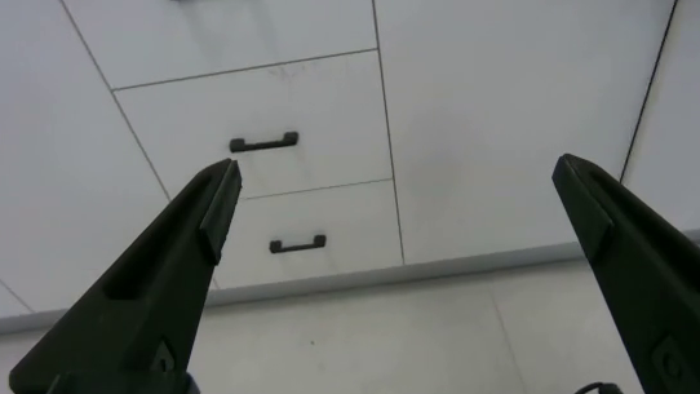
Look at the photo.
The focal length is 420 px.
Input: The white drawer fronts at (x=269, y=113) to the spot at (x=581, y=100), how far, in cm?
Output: 46.7 centimetres
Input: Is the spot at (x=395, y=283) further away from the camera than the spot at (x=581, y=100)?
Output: yes
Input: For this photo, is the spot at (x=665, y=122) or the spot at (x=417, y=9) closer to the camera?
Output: the spot at (x=417, y=9)
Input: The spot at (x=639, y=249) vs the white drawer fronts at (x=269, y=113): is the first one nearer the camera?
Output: yes
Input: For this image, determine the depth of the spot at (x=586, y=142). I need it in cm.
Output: 66.7 centimetres
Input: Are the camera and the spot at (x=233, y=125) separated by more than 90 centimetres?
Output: no
